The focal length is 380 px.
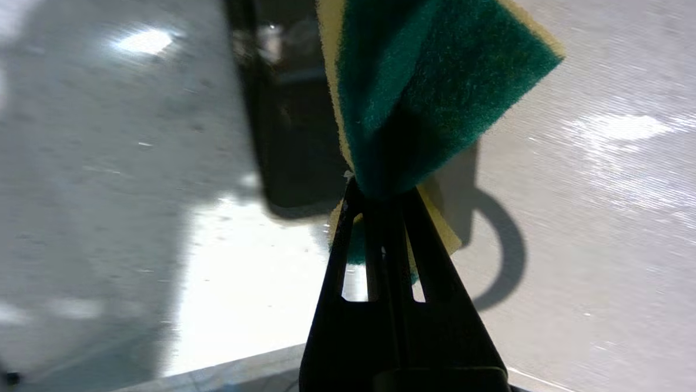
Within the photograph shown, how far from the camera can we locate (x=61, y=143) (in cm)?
15.6

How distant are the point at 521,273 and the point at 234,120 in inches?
8.55

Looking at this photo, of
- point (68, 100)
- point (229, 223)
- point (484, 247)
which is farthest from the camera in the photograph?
point (484, 247)

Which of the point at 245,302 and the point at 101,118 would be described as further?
the point at 245,302

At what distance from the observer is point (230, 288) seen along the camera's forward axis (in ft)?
0.70

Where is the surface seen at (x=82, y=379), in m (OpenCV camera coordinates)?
(-0.155, 0.107, 0.219)

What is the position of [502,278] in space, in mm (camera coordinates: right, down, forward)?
(107, 57, 265)

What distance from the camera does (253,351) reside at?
242 mm

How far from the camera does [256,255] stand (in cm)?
20.7

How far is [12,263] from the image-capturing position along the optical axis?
0.17 metres

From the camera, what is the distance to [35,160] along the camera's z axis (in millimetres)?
156

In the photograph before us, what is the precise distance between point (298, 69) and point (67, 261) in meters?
0.14

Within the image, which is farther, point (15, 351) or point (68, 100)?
point (15, 351)

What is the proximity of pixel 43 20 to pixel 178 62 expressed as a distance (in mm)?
48

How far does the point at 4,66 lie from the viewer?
0.14 meters

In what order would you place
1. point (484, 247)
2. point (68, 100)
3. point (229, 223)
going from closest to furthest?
point (68, 100), point (229, 223), point (484, 247)

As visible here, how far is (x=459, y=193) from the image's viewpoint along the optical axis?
0.758ft

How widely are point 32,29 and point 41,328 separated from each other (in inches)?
5.82

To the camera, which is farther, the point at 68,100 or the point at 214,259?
the point at 214,259

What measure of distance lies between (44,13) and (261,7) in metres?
0.08

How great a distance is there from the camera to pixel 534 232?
258 mm

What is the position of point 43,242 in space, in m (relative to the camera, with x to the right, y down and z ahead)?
(-0.140, 0.021, 0.174)

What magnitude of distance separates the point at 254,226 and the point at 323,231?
0.04m
